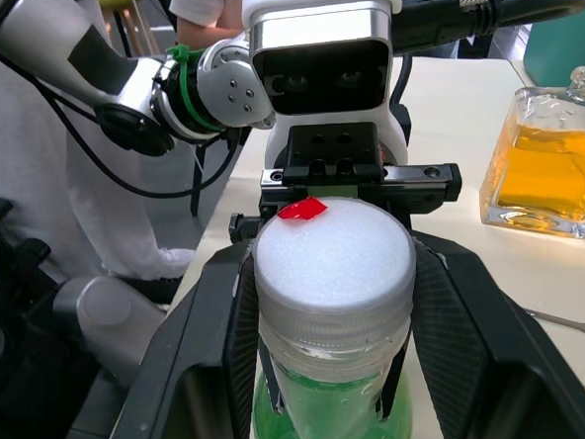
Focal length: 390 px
How far back from the white cap @ (333, 259) is the point at (210, 129) along the optical axis? Answer in a sentence.
From the viewpoint, the point at (210, 129) is farther than the white cap @ (333, 259) by approximately 8.5 inches.

Hey, which is nearer the camera, the point at (16, 160) or the point at (132, 138)? Answer in a sentence.
Of the point at (16, 160) and the point at (132, 138), nearest the camera position is the point at (132, 138).

How far is the point at (154, 150) from me, looking through this camera? Answer in a sentence.
Looking through the camera, the point at (154, 150) is about 12.9 inches away.

The point at (308, 229) or the point at (160, 92): which one is nearer the camera? Answer in a sentence.
Looking at the point at (308, 229) and the point at (160, 92), what sits nearer the lens is the point at (308, 229).

